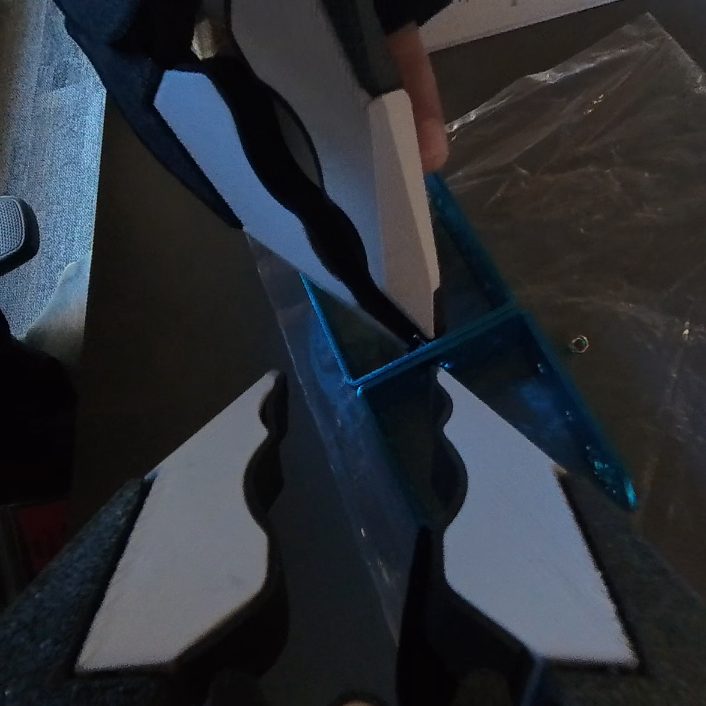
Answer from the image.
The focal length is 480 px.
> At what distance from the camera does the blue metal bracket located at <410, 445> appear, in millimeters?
163 mm
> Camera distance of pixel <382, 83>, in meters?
0.118 m
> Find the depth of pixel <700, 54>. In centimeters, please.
19.0 cm
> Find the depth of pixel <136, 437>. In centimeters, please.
19.5 cm
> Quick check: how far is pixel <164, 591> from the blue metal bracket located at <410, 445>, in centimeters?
10.7 cm
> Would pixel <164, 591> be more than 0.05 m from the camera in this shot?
yes
